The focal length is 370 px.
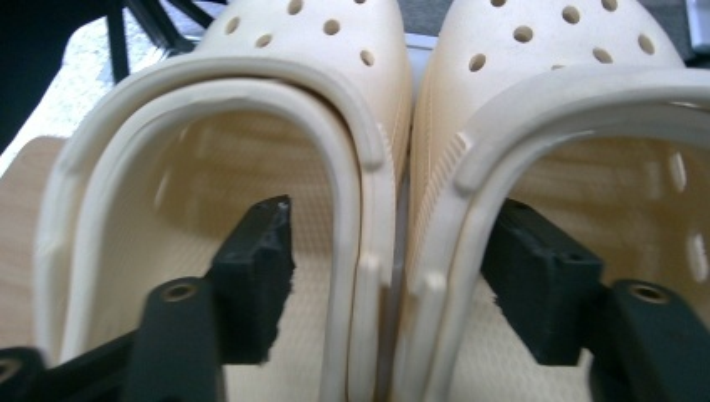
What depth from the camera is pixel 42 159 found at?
16.03 inches

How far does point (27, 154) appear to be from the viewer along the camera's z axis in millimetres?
412
